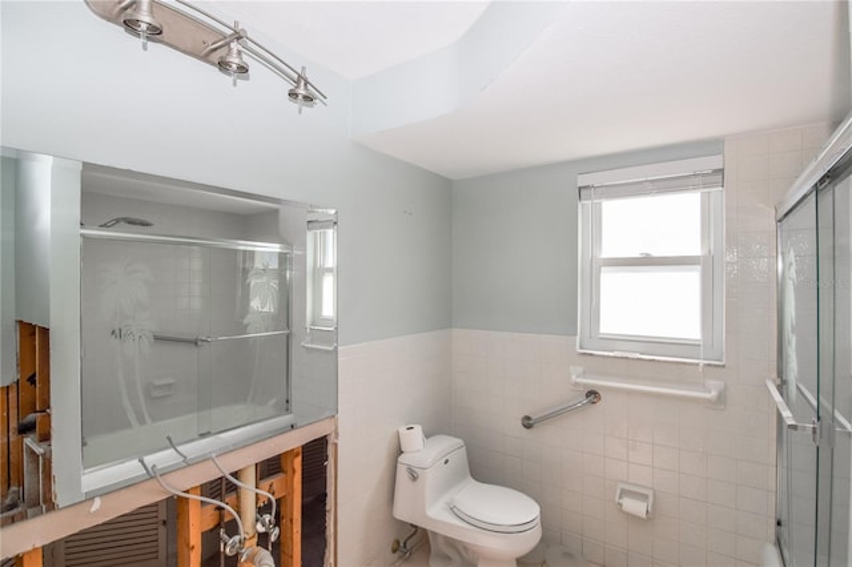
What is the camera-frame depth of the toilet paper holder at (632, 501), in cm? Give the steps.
Edges: (615, 497), (653, 505)
True size across the view ≈ 18.7 cm
Size in pixels = √((653 − 615)² + (505 − 497)²) = 39 px
Focal length ≈ 430 px
Depth = focal length × true size / size in pixels = 430 × 18.7 / 39 = 206.2 cm
